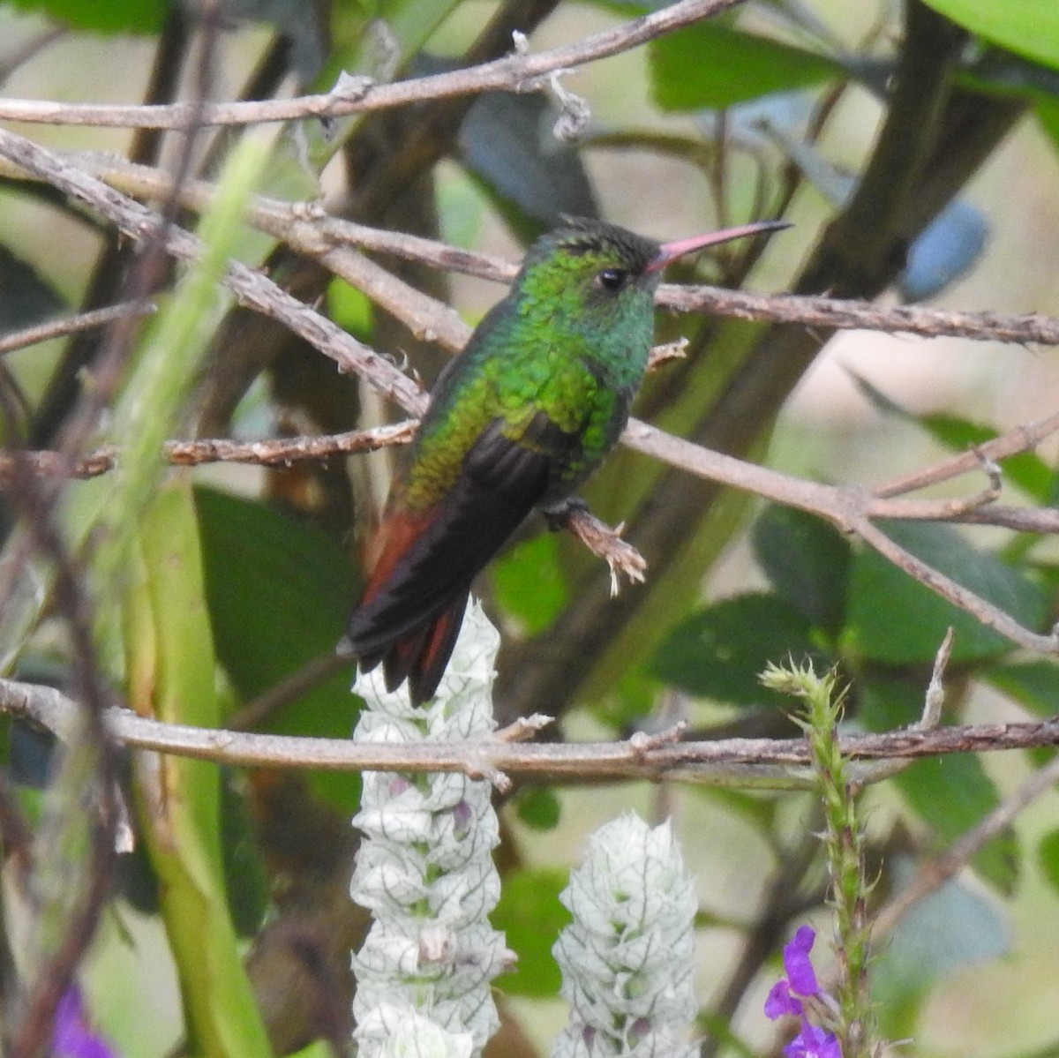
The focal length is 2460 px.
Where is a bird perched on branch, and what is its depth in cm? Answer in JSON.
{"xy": [510, 435], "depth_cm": 33.5}
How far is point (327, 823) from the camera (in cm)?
38.4
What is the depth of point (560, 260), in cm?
35.3
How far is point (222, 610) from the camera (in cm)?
37.0
